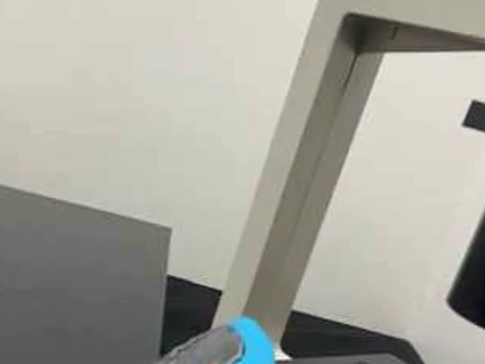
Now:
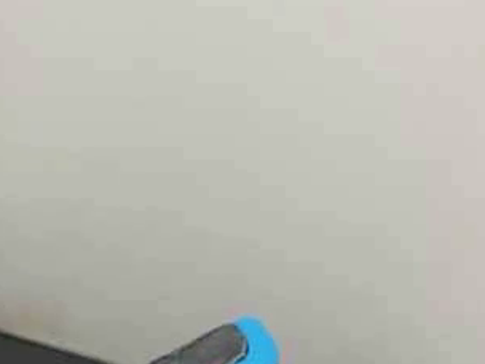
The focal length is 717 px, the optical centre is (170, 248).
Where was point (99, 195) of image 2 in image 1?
[73, 101]
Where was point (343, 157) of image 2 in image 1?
[286, 57]
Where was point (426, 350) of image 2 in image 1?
[368, 233]
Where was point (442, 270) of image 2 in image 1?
[379, 159]
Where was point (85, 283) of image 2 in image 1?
[64, 182]
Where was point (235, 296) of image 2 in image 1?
[196, 189]
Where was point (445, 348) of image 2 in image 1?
[385, 231]
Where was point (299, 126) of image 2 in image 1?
[246, 31]
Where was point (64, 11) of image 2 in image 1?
out of view
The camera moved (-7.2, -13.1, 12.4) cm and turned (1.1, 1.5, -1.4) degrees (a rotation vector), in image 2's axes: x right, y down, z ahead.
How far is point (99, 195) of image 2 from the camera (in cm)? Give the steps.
In image 1: (73, 101)
Lens distortion: small
Corrected for the turn = (73, 101) rotated by (-1.1, -1.5, 1.4) degrees = (58, 112)
Disparity in y = 112 − 195 = -83 px
Pixels from centre = 112 − 248 = -136 px
Depth = (focal length × move down − pixels from centre × move ahead) ÷ disparity = (717 × (-13.1) − (-136) × 12.4) ÷ (-83) = (-9392.7 − (-1686.4)) ÷ (-83) = -7706.3 ÷ (-83) = 92.8 cm
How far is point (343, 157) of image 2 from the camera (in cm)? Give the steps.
In image 1: (286, 57)
Lens distortion: small
Corrected for the turn = (286, 57) rotated by (-1.1, -1.5, 1.4) degrees = (271, 75)
Disparity in y = 75 − 157 = -82 px
Pixels from centre = 75 − 248 = -173 px
Depth = (focal length × move down − pixels from centre × move ahead) ÷ disparity = (717 × (-13.1) − (-173) × 12.4) ÷ (-82) = (-9392.7 − (-2145.2)) ÷ (-82) = -7247.5 ÷ (-82) = 88.4 cm
